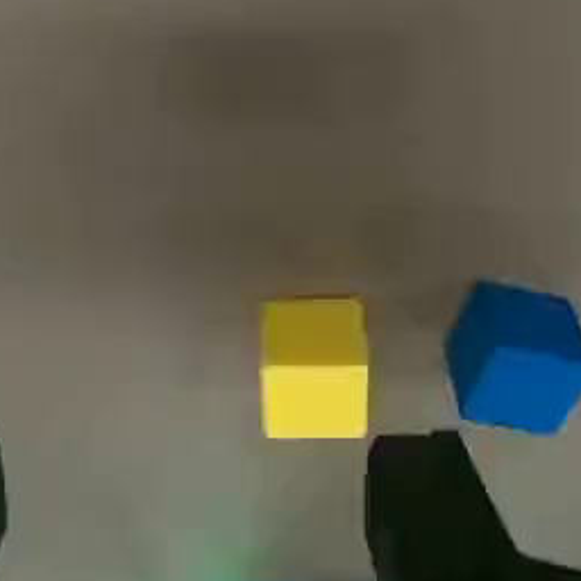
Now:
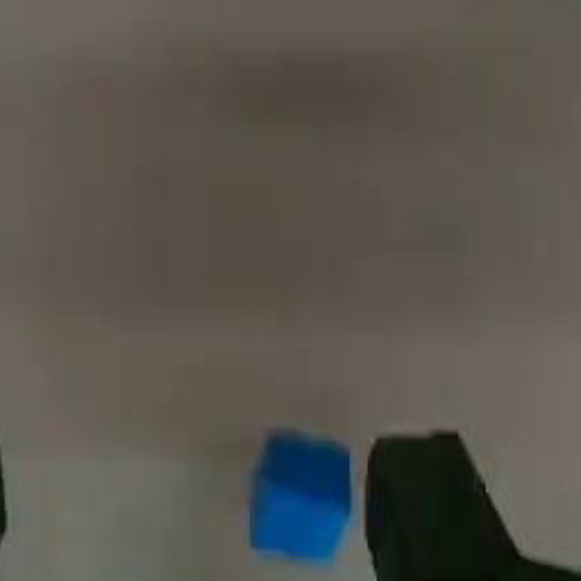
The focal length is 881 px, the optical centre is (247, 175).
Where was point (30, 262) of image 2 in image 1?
[190, 25]
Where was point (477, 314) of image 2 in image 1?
out of view
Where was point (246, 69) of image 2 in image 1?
out of view
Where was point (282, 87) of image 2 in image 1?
out of view
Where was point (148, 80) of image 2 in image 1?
out of view
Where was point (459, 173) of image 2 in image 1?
out of view
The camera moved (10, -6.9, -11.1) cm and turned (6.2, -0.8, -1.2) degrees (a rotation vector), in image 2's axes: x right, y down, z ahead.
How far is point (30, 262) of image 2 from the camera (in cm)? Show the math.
Same point in image 1: (190, 25)
Lens distortion: small
With the camera's turn undone = (190, 25) rotated by (-6.2, 0.8, 1.2) degrees = (205, 121)
Shift in x = 205 - 30 = 175 px
Pixels from centre = 205 - 247 = -42 px
Depth = (focal length * move right - pixels from centre * move ahead) / shift = (881 * 10 - (-42) * (-11.1)) / 175 = (8810 - 466.2) / 175 = 8343.8 / 175 = 47.7 cm
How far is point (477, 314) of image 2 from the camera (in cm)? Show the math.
Same point in image 1: out of view, so can't triangulate
Estimated depth ~ 47.5 cm
